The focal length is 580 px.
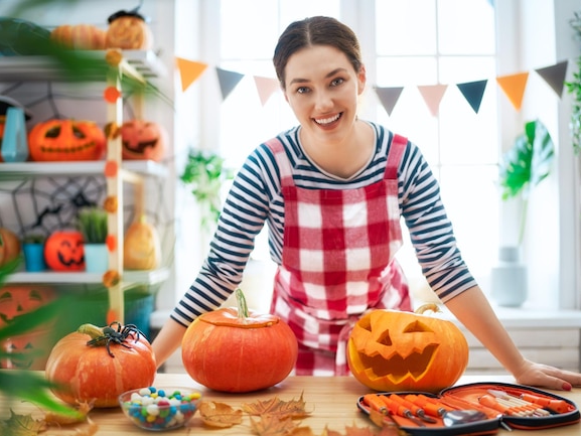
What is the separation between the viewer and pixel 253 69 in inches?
105

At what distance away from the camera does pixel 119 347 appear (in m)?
0.85

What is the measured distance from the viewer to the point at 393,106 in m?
2.34

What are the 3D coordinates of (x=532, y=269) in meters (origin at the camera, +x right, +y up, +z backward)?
(1.07, -0.23, -2.57)

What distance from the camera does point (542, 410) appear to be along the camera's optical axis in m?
0.78

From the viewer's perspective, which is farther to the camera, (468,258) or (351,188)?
(468,258)

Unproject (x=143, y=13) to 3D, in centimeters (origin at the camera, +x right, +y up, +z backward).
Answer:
(-61, 85, -239)

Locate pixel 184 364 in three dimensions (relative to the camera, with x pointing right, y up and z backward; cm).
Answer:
(-17, -24, -94)

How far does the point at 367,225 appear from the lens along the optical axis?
1277 mm

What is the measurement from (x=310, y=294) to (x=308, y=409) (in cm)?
55

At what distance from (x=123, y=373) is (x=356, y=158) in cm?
69

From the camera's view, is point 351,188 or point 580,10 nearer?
point 351,188

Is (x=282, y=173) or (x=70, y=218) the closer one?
(x=282, y=173)

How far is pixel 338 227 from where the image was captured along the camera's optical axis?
1.28 meters

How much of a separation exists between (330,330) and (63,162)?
123 centimetres

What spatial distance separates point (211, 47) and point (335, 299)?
1.70 m

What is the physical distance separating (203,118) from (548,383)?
2040 mm

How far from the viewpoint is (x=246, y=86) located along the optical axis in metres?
2.70

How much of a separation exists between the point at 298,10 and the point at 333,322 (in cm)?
177

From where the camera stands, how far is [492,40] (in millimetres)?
2668

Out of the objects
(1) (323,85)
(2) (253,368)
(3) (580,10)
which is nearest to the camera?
(2) (253,368)

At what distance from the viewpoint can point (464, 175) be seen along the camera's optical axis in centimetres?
267

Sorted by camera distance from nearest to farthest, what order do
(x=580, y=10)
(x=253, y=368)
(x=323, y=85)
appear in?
(x=253, y=368) → (x=323, y=85) → (x=580, y=10)
